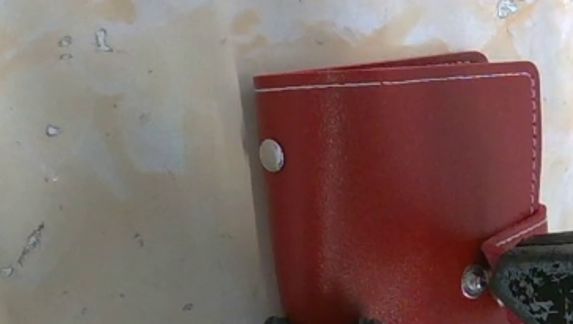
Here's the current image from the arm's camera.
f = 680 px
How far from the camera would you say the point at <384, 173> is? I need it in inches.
approx. 5.6 inches
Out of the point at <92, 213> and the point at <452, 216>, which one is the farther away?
the point at <452, 216>
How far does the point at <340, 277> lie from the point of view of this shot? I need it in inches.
approx. 5.5 inches
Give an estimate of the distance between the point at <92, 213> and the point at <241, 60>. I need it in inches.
approx. 1.7 inches
